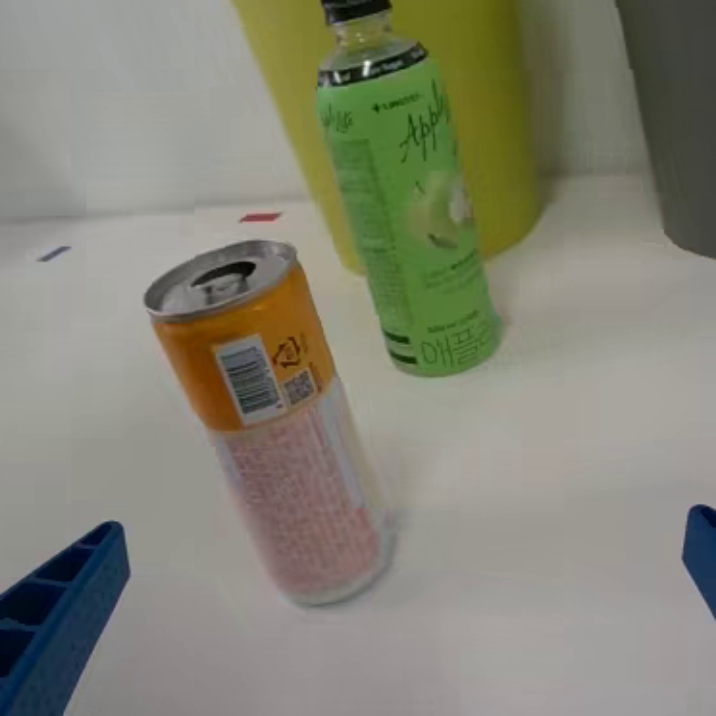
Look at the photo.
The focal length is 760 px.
- real length of the can at pixel <247, 343>: 14 centimetres.
- true width of the can at pixel <247, 343>: 5 centimetres.
- depth at the bottle: 34 centimetres.
